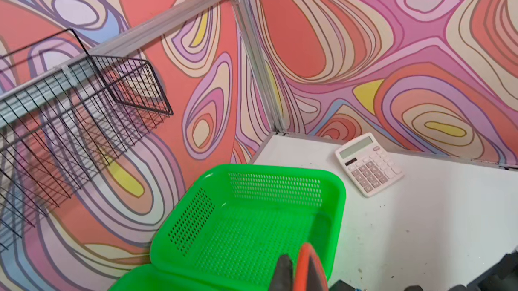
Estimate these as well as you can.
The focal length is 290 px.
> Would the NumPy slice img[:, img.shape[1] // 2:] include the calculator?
yes
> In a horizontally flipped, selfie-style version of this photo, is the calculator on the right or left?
left
